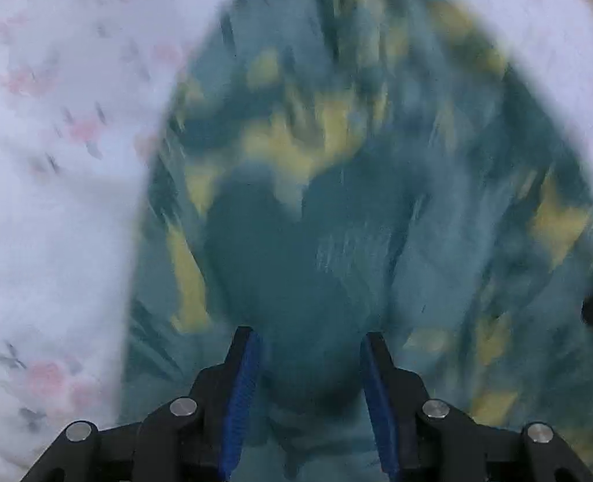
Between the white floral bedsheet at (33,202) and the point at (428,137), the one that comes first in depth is the white floral bedsheet at (33,202).
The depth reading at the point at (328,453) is 130 mm.
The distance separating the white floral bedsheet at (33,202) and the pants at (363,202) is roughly 164 mm.
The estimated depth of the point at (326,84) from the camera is 184 mm.
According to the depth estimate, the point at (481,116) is 192 mm from the camera.
